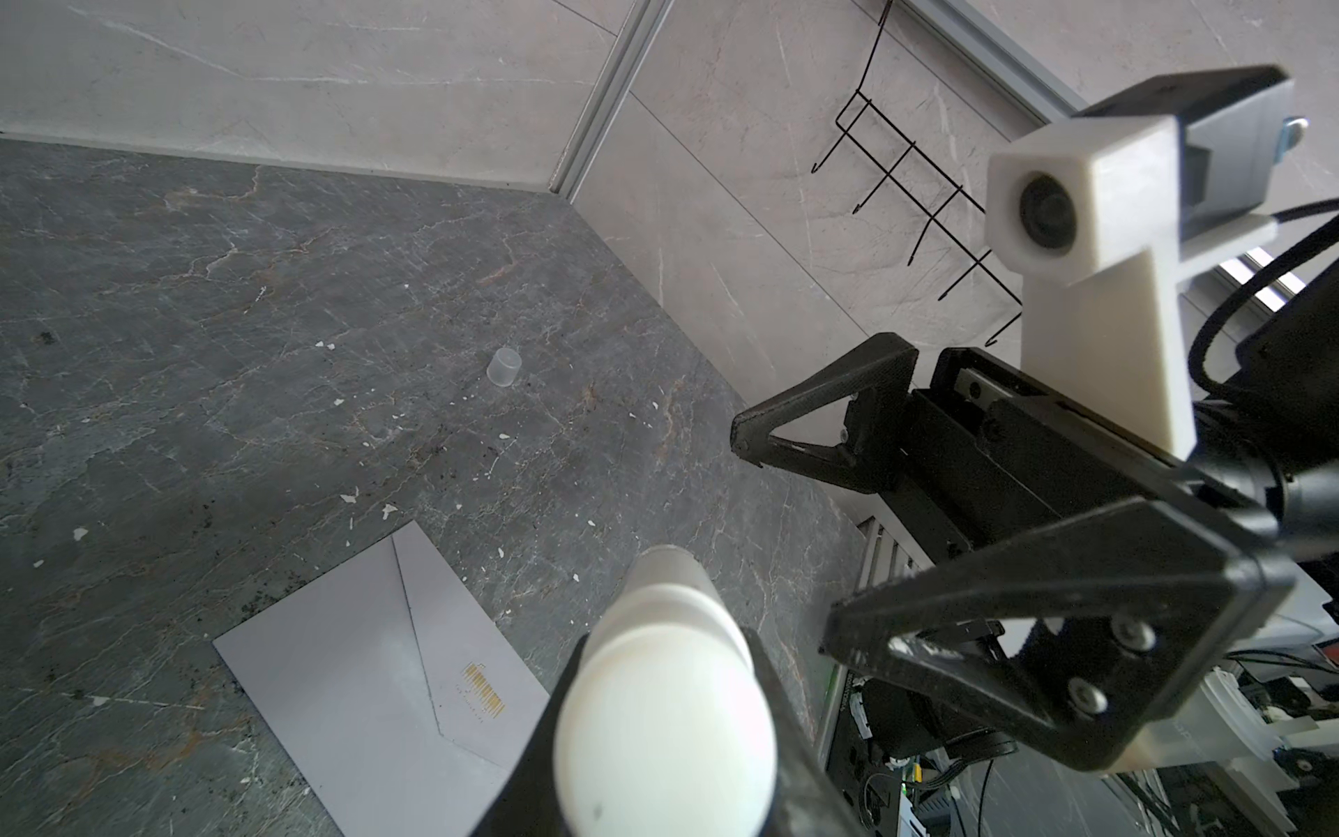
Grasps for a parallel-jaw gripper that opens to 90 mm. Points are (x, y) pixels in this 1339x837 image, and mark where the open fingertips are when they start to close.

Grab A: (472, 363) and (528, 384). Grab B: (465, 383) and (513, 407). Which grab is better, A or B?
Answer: A

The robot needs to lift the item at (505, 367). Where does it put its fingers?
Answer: [[479, 360], [523, 384]]

